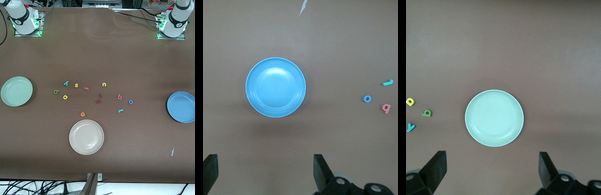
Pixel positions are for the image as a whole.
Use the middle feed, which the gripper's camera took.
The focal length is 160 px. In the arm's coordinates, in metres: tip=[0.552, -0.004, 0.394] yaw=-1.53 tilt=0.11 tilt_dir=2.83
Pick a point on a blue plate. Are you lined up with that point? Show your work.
Blue plate: pixel (275, 87)
Spot straight below the gripper: (277, 92)
Gap right in the picture ≈ -0.005 m
Gap up in the picture ≈ 0.016 m
Picture right, in the arm's axes = (cos(yaw), sin(yaw)) = (cos(-1.53), sin(-1.53)) = (0.041, -0.999)
Picture up, in the arm's axes = (-sin(yaw), cos(yaw)) = (0.999, 0.041)
Move = gap right · picture right + gap up · picture up = -0.005 · (0.041, -0.999) + 0.016 · (0.999, 0.041) = (0.016, 0.006) m
Goal = tip + move = (0.552, -0.004) + (0.016, 0.006) = (0.568, 0.002) m
Distance to move = √(0.016² + 0.006²) = 0.017 m
Lined up (within 0.02 m)? 0.017 < 0.02, so yes
